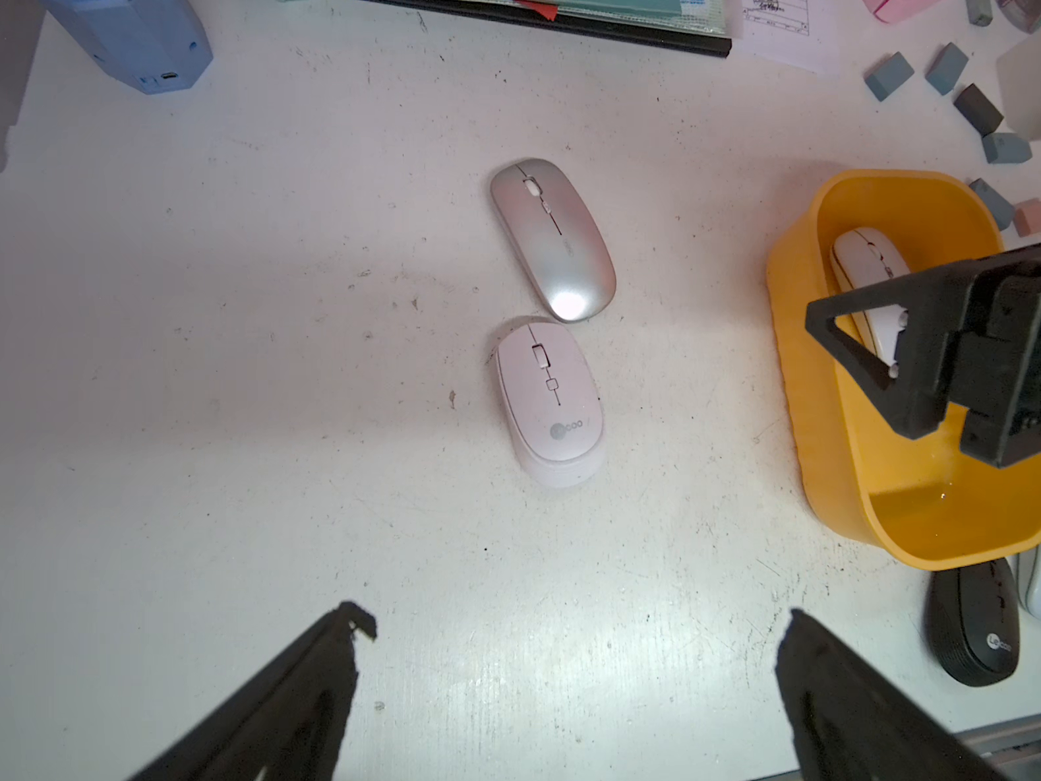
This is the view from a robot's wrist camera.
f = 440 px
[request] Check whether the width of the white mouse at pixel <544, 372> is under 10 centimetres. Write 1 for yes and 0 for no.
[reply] 1
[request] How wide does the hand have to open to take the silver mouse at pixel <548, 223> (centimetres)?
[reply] 5.8 centimetres
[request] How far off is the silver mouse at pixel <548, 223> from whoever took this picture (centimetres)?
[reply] 30.0 centimetres
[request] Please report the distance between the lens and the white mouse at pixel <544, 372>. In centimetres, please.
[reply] 27.2 centimetres
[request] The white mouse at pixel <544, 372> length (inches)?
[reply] 3.9 inches
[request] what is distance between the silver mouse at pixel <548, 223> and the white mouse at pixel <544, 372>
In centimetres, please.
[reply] 9.9 centimetres
